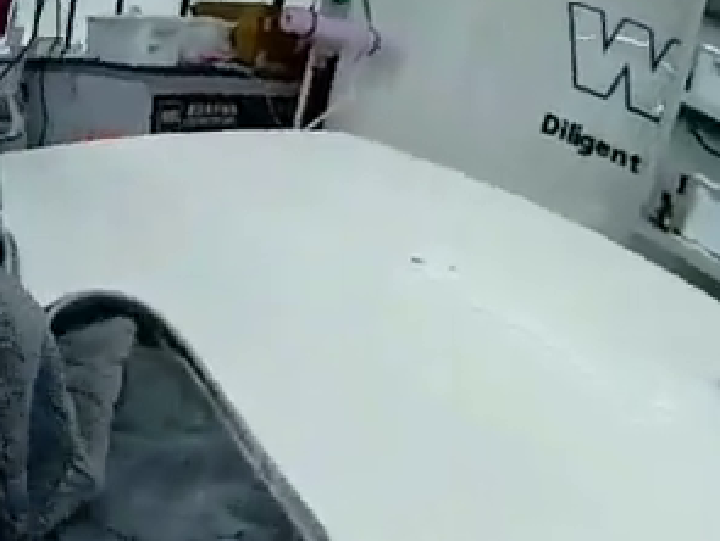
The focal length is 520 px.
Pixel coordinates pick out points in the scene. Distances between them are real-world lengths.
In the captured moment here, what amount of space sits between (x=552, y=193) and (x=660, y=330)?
212.7 centimetres

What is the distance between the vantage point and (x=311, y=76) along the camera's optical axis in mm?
2448

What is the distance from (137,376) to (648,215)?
6.832ft

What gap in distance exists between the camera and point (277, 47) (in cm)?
249.8

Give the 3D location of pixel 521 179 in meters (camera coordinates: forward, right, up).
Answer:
(2.548, 0.828, 0.488)

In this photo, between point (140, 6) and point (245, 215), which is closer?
point (245, 215)

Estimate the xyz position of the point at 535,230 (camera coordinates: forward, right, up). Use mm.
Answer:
(749, 265, 67)

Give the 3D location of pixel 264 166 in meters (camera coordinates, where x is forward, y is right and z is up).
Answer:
(0.656, -0.121, 0.137)

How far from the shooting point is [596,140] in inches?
91.10

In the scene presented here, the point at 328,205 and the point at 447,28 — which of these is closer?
the point at 328,205

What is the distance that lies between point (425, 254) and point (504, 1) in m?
2.381

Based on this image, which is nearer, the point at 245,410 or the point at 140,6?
the point at 245,410

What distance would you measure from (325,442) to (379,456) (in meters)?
0.025

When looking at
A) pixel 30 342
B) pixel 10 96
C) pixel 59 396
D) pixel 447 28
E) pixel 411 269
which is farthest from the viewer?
pixel 447 28

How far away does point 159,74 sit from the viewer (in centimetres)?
191.8

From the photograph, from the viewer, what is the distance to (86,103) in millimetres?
2078

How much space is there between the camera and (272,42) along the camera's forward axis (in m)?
2.494

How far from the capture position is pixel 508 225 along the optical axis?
716 mm

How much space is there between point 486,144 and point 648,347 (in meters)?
2.282

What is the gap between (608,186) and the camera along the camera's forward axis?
7.667 ft

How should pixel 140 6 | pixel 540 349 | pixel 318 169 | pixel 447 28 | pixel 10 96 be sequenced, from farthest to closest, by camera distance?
pixel 140 6 → pixel 447 28 → pixel 10 96 → pixel 318 169 → pixel 540 349

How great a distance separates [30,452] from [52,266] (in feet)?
0.725

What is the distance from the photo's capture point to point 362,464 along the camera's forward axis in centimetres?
21.1
